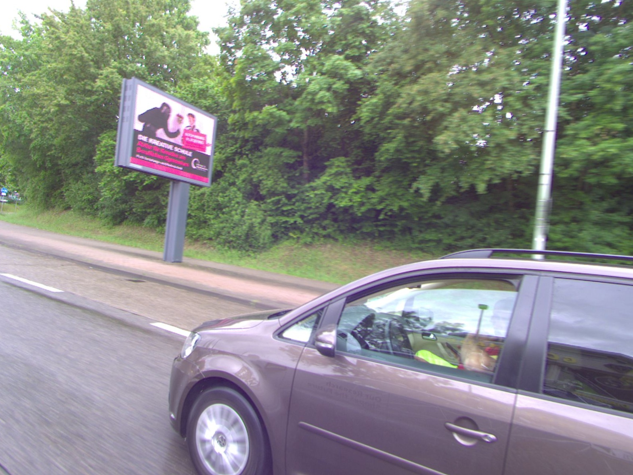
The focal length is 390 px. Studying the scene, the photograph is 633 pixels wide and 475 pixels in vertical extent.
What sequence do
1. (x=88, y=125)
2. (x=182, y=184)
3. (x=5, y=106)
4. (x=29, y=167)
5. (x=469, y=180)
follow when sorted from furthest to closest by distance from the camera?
(x=29, y=167)
(x=5, y=106)
(x=88, y=125)
(x=182, y=184)
(x=469, y=180)

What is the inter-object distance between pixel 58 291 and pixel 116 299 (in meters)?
1.18

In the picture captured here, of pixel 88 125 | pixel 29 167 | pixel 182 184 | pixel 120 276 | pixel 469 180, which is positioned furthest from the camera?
pixel 29 167

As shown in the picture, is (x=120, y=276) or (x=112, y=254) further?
(x=112, y=254)

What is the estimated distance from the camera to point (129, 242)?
22112 mm

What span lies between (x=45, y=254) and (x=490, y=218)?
57.7ft

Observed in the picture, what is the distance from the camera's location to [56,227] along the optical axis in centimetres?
2743

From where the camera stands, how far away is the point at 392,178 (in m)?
15.2

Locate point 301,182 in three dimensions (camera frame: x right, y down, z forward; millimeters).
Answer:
(-766, -2554, 19067)

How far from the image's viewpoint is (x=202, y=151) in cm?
1522

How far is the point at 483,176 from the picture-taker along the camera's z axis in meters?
11.9

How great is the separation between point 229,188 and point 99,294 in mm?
12526

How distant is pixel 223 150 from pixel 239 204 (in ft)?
9.86

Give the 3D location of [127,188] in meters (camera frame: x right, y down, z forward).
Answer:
(-11.61, -2.91, 23.56)

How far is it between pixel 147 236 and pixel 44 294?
54.2 ft

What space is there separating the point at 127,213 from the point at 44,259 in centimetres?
1196

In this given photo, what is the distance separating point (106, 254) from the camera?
14928mm

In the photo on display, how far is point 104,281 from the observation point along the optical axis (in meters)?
9.61

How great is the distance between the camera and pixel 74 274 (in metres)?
10.0

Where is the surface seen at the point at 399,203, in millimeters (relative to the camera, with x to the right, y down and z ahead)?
(3114, -1240, 14951)

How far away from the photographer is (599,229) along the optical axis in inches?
505

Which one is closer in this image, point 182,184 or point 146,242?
point 182,184

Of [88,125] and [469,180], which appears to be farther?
[88,125]
